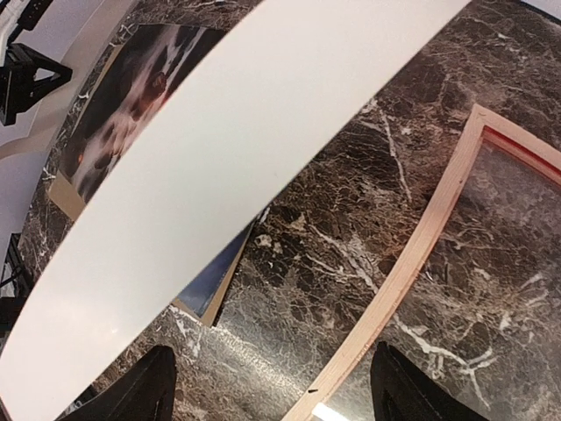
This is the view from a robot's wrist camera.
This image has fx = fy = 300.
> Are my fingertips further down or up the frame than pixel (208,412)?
Up
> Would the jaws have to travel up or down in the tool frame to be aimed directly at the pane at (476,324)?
Down
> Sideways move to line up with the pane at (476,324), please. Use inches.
Right by 6.4 in
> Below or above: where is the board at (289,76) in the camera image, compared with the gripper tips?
Above
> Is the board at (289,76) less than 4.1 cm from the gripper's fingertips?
No
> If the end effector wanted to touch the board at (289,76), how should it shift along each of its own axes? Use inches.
Right by 0.2 in, then up by 3.4 in, then forward by 0.7 in
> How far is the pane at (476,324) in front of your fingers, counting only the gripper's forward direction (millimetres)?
About 72 mm
